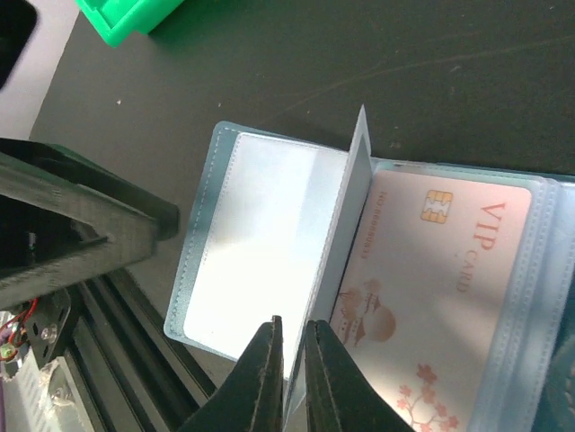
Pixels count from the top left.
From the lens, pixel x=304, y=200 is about 5.7 in away.
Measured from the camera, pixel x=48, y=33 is 20.6 in away.
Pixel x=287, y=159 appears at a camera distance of 5.9 in.
